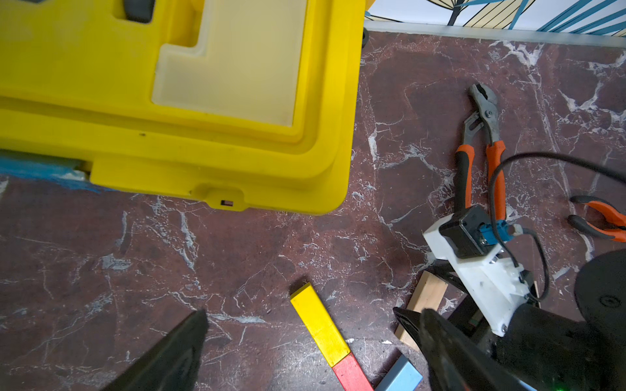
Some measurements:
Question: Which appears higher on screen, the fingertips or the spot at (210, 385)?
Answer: the fingertips

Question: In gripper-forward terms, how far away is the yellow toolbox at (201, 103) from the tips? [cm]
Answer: roughly 5.2 centimetres

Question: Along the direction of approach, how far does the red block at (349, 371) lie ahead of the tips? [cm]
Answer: roughly 8.4 centimetres

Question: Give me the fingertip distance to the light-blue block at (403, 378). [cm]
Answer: roughly 26.5 centimetres

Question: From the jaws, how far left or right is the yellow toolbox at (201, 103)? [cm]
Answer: 5.5 centimetres left

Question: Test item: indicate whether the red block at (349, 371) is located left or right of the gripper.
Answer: right

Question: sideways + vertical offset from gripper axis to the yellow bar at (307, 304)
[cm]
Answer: 0.6 centimetres left, 14.2 centimetres down

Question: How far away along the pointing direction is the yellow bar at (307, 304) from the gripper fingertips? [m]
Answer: roughly 0.118 metres

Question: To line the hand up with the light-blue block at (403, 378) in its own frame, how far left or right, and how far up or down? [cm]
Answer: 11.2 centimetres right, 22.5 centimetres down

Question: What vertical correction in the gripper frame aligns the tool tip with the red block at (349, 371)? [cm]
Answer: 20.9 centimetres down

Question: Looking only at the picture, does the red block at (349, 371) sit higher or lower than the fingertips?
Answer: lower

